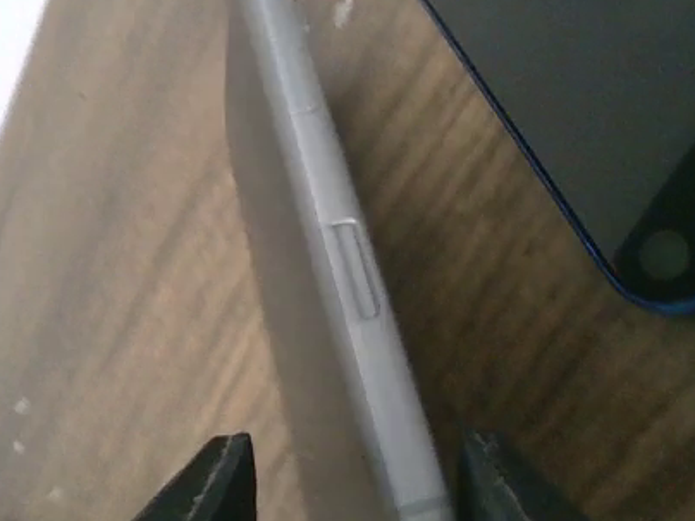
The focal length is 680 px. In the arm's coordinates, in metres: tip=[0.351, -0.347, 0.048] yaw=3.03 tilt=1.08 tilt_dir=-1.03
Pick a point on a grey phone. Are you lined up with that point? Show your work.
Grey phone: at (329, 257)
Going straight down, the gripper lands at: (508, 470)
Gap right in the picture ~ 0.003 m
Gap up in the picture ~ 0.030 m
Picture right, in the arm's axes = (cos(yaw), sin(yaw)) = (cos(3.03), sin(3.03)) = (-0.994, 0.111)
Picture up, in the arm's axes = (-sin(yaw), cos(yaw)) = (-0.111, -0.994)
Move = gap right * picture right + gap up * picture up = 0.003 * (-0.994, 0.111) + 0.030 * (-0.111, -0.994) = (-0.006, -0.029) m
Goal = tip + move = (0.351, -0.347) + (-0.006, -0.029) = (0.345, -0.376) m
Distance to move = sqrt((-0.006)**2 + (-0.029)**2) = 0.030 m
Lined up (within 0.02 m)? 0.030 >= 0.02, so no
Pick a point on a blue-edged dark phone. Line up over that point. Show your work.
Blue-edged dark phone: at (656, 33)
Going straight down, the gripper lands at: (508, 470)
Gap right in the picture ~ 0.041 m
Gap up in the picture ~ 0.063 m
Picture right, in the arm's axes = (cos(yaw), sin(yaw)) = (cos(3.03), sin(3.03)) = (-0.994, 0.111)
Picture up, in the arm's axes = (-sin(yaw), cos(yaw)) = (-0.111, -0.994)
Move = gap right * picture right + gap up * picture up = 0.041 * (-0.994, 0.111) + 0.063 * (-0.111, -0.994) = (-0.048, -0.058) m
Goal = tip + move = (0.351, -0.347) + (-0.048, -0.058) = (0.303, -0.405) m
Distance to move = sqrt((-0.048)**2 + (-0.058)**2) = 0.075 m
Lined up before moving (within 0.02 m)? 0.075 >= 0.02, so no
